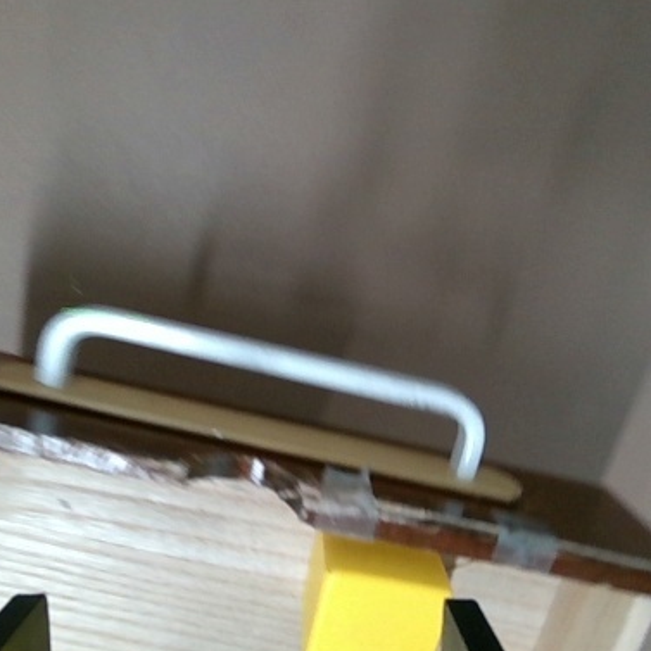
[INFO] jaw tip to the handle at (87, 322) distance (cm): 12.3
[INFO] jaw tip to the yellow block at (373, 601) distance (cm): 9.7
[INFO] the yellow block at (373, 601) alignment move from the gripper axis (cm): 4.0 to the right, 3.5 down
